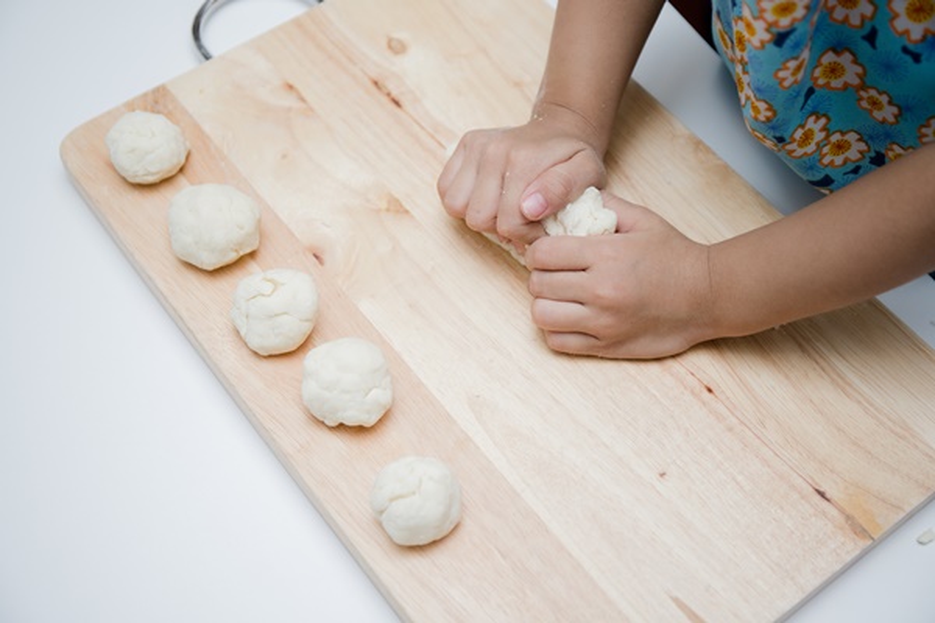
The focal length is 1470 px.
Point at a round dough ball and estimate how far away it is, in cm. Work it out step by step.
Location: (212, 225)
Edge pixels: (169, 226), (259, 223)
Size in pixels = √((259 − 169)² + (226 − 223)²) = 90 px
Actual size ≈ 3.8 cm
Distance = focal length × actual size / size in pixels = 1470 × 3.8 / 90 = 62.1 cm
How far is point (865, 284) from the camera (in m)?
0.567
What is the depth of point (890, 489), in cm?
59.0
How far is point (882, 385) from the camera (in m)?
0.611
